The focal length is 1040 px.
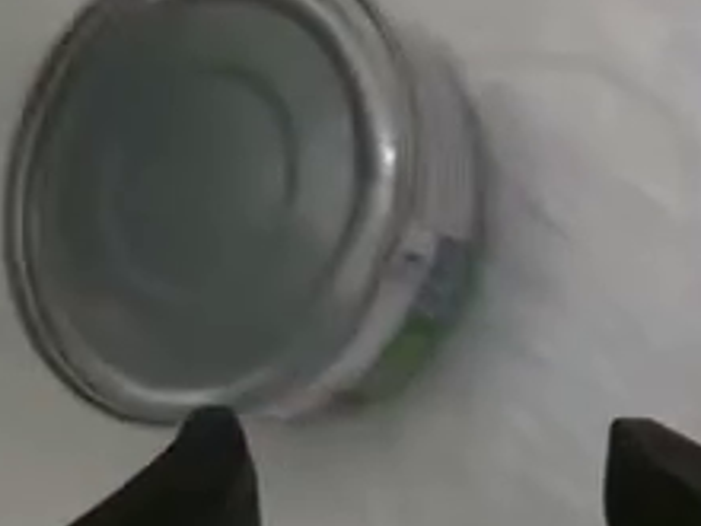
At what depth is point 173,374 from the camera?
0.162 m

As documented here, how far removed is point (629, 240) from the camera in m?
0.165

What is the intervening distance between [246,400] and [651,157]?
0.245ft

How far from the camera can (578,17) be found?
175 millimetres

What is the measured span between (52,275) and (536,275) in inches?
3.24

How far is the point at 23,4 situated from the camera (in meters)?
0.242

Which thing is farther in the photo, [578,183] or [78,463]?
[78,463]

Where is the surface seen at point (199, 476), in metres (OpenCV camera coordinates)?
(-0.013, 0.018, 0.087)

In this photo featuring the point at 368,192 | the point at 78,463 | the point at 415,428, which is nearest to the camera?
the point at 368,192

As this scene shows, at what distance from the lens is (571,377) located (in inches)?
6.50

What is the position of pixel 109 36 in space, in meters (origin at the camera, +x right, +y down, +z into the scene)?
(-0.042, -0.040, 0.181)

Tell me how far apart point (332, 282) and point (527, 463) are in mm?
45

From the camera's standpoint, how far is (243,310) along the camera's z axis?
0.159 m

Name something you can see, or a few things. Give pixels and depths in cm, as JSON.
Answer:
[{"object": "tin", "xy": [237, 173], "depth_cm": 16.3}]

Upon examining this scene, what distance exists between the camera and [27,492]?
0.215 metres

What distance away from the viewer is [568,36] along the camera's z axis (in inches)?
6.92

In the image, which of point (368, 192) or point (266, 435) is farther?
point (266, 435)

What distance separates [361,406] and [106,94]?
0.070m
